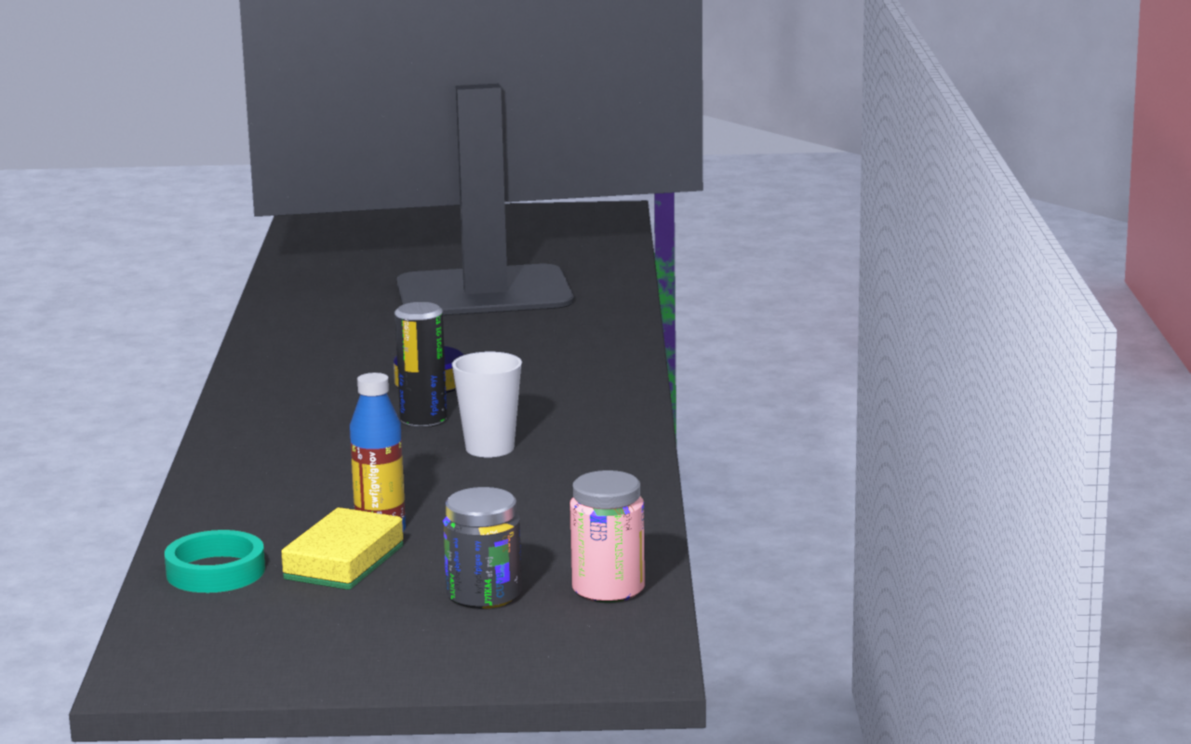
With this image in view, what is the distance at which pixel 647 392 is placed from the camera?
111.91 inches

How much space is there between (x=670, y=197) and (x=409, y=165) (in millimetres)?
1531

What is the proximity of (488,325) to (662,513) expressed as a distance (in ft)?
2.140

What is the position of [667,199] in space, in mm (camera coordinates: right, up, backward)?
(136, 325, -4621)

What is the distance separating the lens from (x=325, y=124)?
3104mm

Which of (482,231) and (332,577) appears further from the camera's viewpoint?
(482,231)

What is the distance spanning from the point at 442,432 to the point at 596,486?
1.587ft

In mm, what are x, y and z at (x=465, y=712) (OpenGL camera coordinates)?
(-112, -294, -2118)

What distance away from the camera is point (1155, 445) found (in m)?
4.895

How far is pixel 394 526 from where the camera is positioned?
7.920 feet

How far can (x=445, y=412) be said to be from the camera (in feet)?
9.045

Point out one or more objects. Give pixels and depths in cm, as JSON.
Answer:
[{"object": "bottle", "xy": [377, 450], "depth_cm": 242.6}, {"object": "monitor", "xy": [471, 118], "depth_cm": 310.2}]

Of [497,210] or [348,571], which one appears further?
[497,210]

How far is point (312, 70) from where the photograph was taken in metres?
3.079

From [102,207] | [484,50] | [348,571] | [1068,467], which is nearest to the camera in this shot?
[1068,467]

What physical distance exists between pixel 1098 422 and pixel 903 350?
3.837 ft

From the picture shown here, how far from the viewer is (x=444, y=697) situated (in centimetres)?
212.8

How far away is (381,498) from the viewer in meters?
2.443
